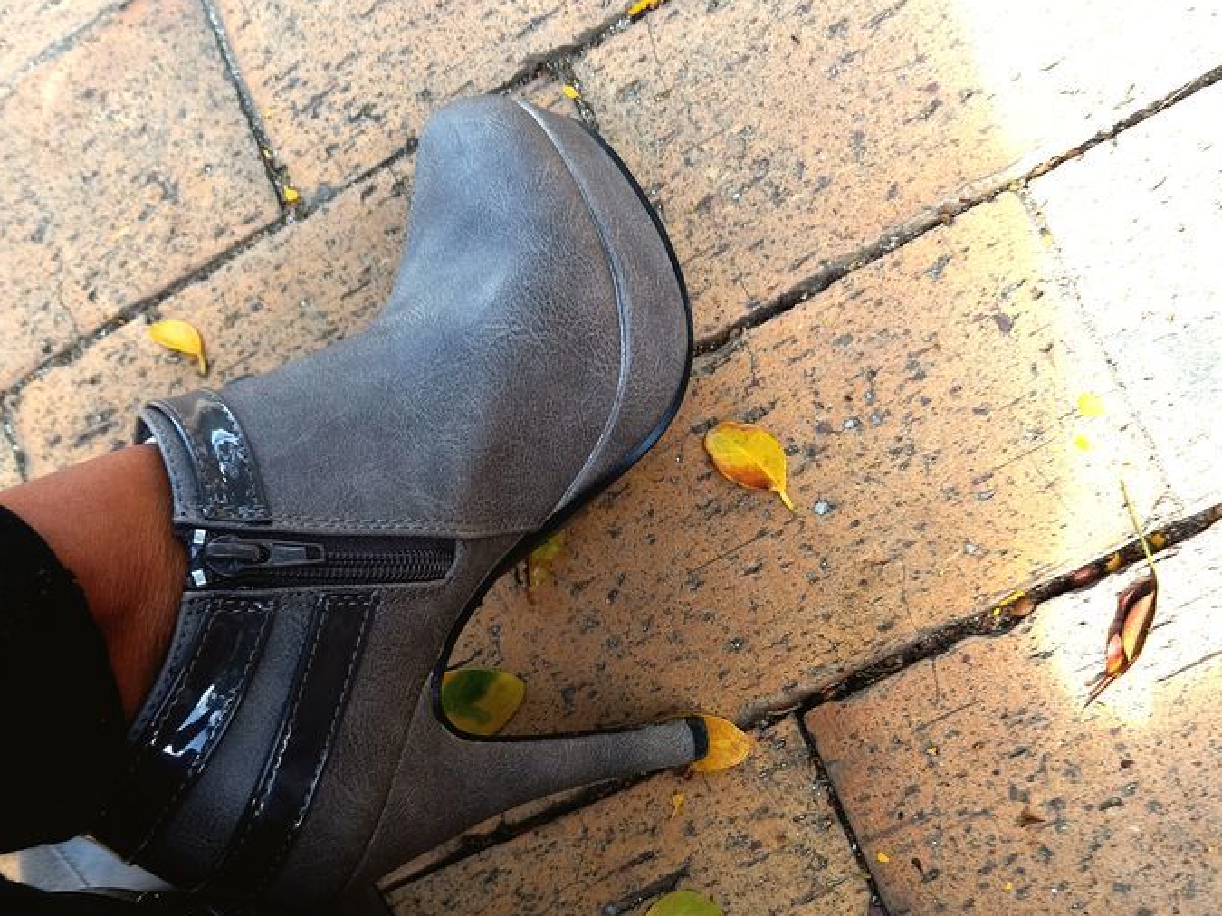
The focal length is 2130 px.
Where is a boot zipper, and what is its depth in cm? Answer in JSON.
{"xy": [314, 560], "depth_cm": 56.1}
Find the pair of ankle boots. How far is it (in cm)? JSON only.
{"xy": [359, 710], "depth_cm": 57.5}
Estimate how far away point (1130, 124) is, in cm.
65.6
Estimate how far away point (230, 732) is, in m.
0.55
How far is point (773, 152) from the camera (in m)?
0.69
